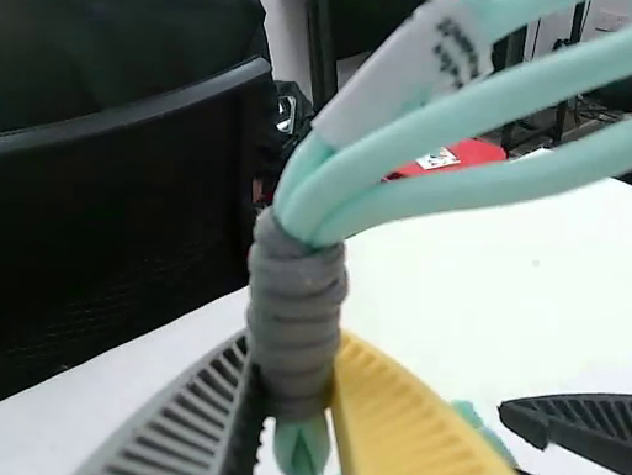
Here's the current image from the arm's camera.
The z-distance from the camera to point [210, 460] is 0.088 m.
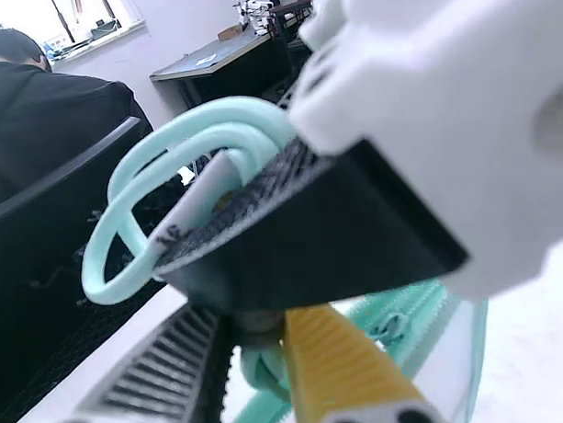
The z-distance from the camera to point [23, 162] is 0.658 m.
